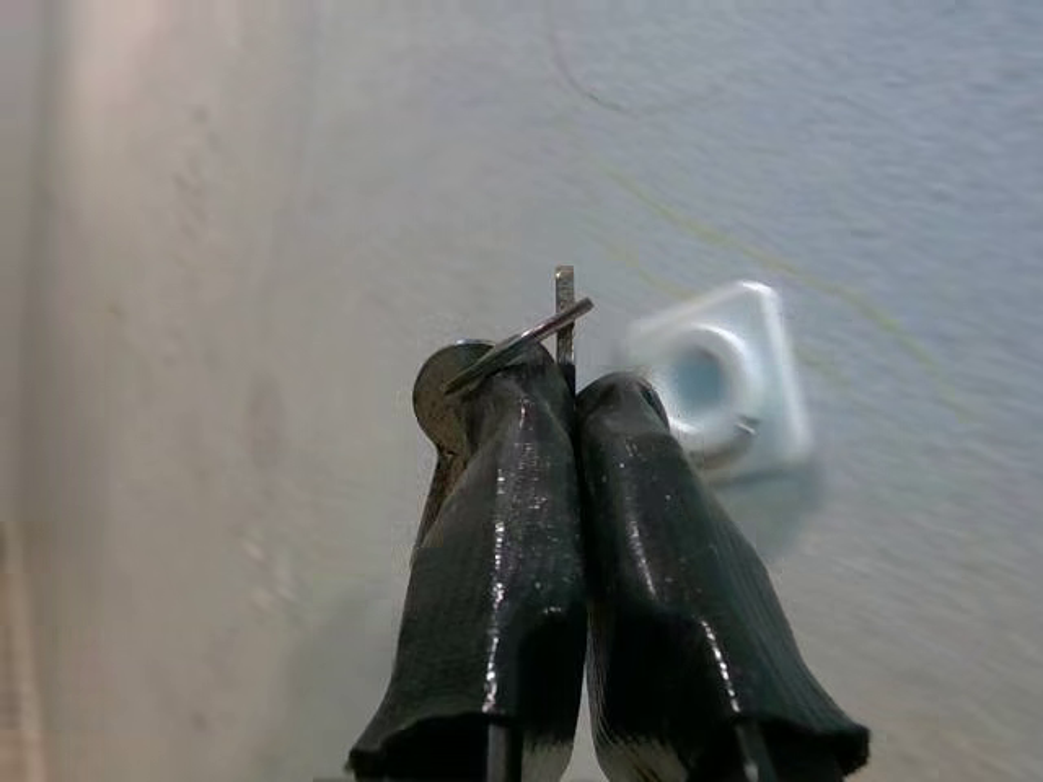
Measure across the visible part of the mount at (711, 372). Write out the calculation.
Real size: about 4.2 cm
Edge pixels: (692, 298), (738, 478)
Apparent size = sqrt((738 - 692)^2 + (478 - 298)^2) = 186 px
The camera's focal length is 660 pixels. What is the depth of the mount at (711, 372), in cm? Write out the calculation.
Depth = focal length * real size / apparent size = 660 * 4.2 / 186 = 14.9 cm
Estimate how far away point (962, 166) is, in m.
0.118
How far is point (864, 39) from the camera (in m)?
0.131
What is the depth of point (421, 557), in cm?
6.4
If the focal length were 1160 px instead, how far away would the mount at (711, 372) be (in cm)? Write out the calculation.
Depth = focal length * real size / apparent size = 1160 * 4.2 / 186 = 26.2 cm
